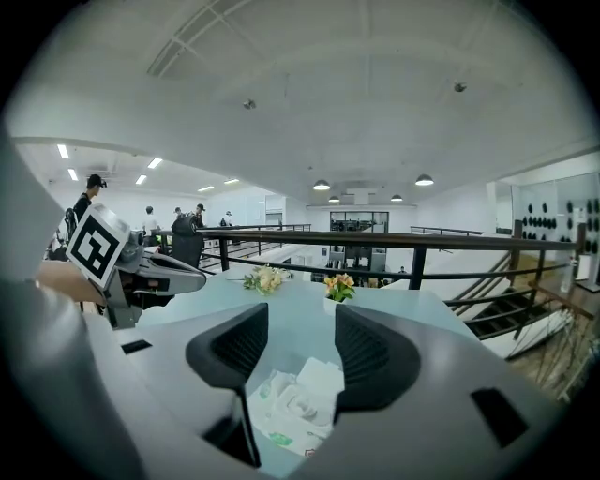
Q: Report the depth value at the spot at pixel (x=286, y=157). (Unit: cm)
A: 387.2
Q: From the camera, how far is the spot at pixel (x=389, y=243)? (Unit: cm)
A: 66.5
Q: Roughly how much farther back than the spot at pixel (x=275, y=308) is the spot at pixel (x=355, y=250)? (Unit: cm)
A: 675.6
Q: Looking at this photo, is the spot at pixel (x=277, y=333) or the spot at pixel (x=356, y=159) farther from where the picture was taken?
A: spot at pixel (x=356, y=159)
Q: What's the camera's distance to the spot at pixel (x=216, y=300)? (Unit: cm)
A: 50.9
Q: I want to know how far the spot at pixel (x=355, y=250) is from the spot at pixel (x=389, y=243). (Unit: cm)
A: 705.3
